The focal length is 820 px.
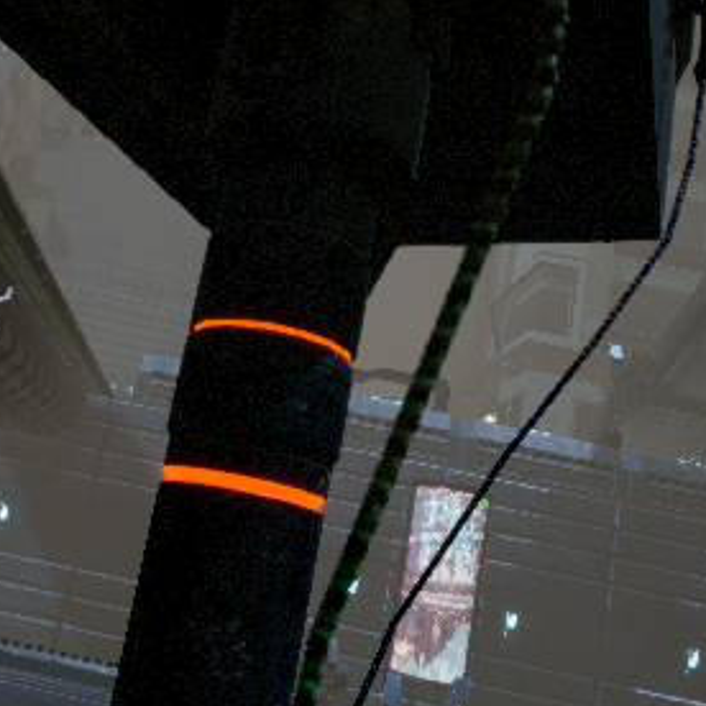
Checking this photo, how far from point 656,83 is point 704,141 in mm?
58632

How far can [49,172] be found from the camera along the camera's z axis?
44.4 metres

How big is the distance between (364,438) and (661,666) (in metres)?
12.4

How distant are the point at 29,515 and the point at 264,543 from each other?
2839 centimetres

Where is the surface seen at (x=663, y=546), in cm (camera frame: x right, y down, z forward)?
(1031, 675, 3046)

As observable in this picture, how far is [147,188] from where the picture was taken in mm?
42012

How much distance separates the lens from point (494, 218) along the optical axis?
577 millimetres

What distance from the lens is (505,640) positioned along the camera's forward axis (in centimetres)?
2878

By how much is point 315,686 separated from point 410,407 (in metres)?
0.20

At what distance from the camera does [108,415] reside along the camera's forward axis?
92.6 ft

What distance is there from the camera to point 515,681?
92.8ft

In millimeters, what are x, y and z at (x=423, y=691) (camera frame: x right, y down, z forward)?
(2095, 11297, 27604)

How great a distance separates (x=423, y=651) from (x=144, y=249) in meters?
24.1

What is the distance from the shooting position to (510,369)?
56.9m

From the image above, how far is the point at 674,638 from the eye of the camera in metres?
29.9

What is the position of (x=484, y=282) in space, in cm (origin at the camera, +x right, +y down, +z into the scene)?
(929, -521, 6560)

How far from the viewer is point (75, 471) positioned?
89.7ft
